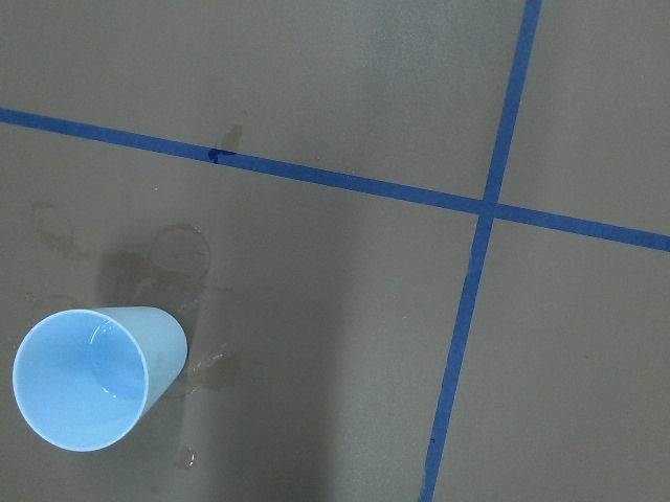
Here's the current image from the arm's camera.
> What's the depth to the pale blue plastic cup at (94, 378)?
31.7cm from the camera.
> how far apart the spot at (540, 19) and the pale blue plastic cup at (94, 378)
Just about 37.1cm.
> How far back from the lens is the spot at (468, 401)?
Close to 32.3cm.
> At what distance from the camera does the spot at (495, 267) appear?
About 31.8cm from the camera.
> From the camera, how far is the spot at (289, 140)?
Looks like 32.5cm.
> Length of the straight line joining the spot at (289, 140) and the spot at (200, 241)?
Just about 9.2cm.
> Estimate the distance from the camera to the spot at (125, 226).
I'd estimate 33.7cm.
